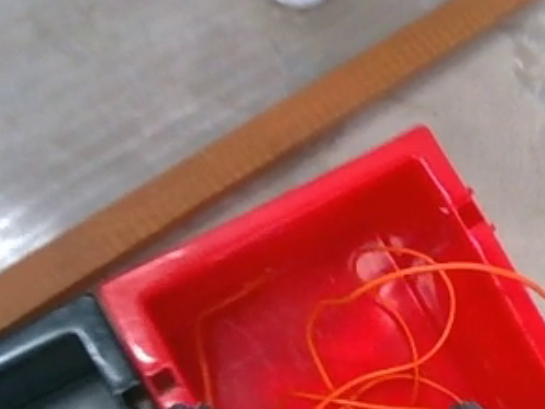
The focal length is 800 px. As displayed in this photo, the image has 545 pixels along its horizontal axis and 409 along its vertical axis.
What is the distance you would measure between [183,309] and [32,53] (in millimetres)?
150

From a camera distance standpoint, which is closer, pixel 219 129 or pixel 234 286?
pixel 234 286

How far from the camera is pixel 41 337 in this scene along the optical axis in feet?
0.792

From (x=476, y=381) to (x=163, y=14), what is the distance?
8.39 inches

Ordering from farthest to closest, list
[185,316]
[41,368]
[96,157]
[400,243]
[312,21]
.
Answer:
[312,21] > [96,157] > [400,243] > [185,316] > [41,368]

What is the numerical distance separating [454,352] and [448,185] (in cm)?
9.0

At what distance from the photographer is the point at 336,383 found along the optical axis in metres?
0.320

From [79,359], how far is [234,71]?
0.161 meters

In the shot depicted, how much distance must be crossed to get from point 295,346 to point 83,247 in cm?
9.1

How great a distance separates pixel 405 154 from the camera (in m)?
0.266

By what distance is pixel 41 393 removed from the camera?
0.304 metres

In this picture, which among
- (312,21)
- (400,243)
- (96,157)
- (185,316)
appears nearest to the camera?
(185,316)

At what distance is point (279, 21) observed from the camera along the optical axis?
0.384 m

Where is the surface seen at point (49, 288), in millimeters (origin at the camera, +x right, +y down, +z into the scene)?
(-82, 32, 310)

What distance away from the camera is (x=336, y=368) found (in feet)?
1.058

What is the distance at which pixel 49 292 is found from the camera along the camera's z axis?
310mm

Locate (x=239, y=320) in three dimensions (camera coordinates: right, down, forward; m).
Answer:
(-0.012, 0.046, 0.319)

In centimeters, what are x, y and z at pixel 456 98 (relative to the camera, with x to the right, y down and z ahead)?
(8.9, -5.1, 38.4)

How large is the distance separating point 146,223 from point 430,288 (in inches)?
4.51

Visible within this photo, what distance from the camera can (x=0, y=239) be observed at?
0.338 metres

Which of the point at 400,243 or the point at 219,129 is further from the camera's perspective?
the point at 219,129

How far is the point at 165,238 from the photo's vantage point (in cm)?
33.1
